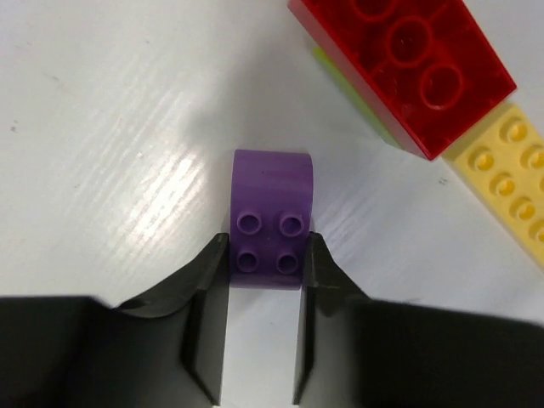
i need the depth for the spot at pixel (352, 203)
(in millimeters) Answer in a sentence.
Looking through the camera, the spot at pixel (352, 203) is about 149 mm away.
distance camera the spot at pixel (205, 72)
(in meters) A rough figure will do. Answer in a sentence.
The distance between the lens and the spot at pixel (205, 72) is 0.13 m.
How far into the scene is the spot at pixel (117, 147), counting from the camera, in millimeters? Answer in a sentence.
The distance from the camera to the spot at pixel (117, 147) is 136 mm.
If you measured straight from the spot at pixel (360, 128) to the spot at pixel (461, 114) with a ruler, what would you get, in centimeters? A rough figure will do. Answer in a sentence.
Taking depth into account, the spot at pixel (360, 128) and the spot at pixel (461, 114) are 5 cm apart.
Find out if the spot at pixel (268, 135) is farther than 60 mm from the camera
yep
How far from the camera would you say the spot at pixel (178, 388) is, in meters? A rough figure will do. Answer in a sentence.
The spot at pixel (178, 388) is at a depth of 0.06 m.
